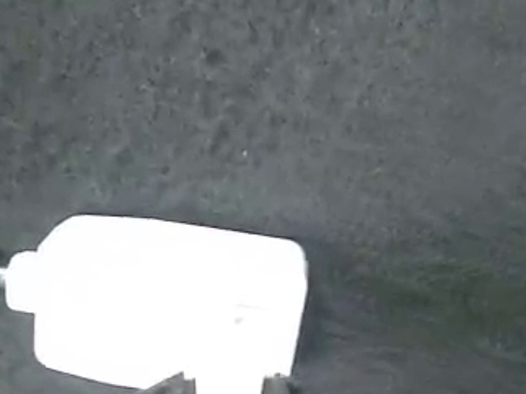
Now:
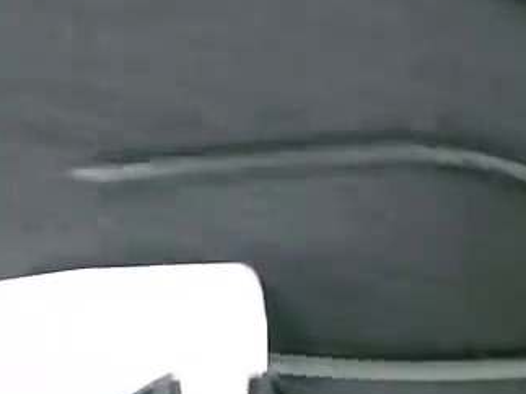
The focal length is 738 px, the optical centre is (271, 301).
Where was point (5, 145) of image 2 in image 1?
[511, 357]
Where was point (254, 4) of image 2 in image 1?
out of view
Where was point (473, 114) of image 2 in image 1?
out of view
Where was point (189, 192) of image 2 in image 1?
out of view
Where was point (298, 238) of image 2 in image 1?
out of view
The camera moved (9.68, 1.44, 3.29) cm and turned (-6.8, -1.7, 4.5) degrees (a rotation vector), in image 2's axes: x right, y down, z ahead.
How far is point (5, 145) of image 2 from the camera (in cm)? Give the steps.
Match in image 1: (511, 357)
Lens distortion: small
With the camera's turn undone = (511, 357) rotated by (6.8, 1.7, -4.5) degrees = (536, 249)
Disparity in x = 536 - 5 = 531 px
Pixels from centre = 536 - 271 = 265 px
Depth = (focal length * move right - pixels from centre * move ahead) / disparity = (738 * 9.68 - 265 * 3.29) / 531 = (7143.84 - 871.85) / 531 = 6271.99 / 531 = 11.8 cm
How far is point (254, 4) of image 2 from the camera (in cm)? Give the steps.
Match in image 1: out of view, so can't triangulate
Estimated depth: about 10.8 cm
